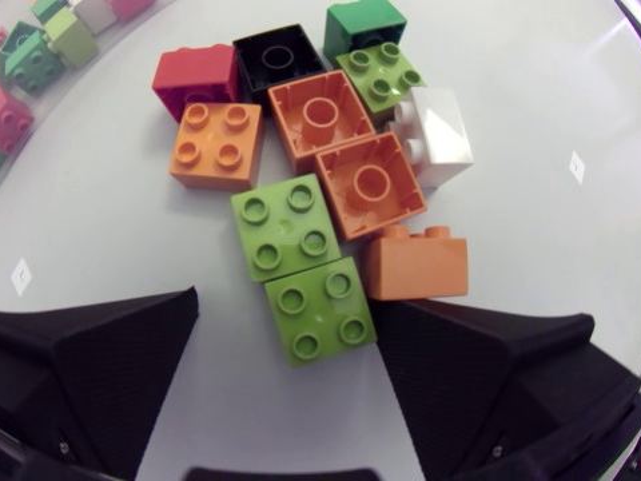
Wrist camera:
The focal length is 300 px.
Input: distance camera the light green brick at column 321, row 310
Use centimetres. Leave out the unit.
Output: 9.9
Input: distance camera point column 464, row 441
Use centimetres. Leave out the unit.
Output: 5.2
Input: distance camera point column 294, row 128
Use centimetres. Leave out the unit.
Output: 11.2
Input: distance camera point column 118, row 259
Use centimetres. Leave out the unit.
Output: 11.3
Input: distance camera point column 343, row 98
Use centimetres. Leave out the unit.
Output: 11.0
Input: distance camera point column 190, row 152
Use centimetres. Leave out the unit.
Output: 10.2
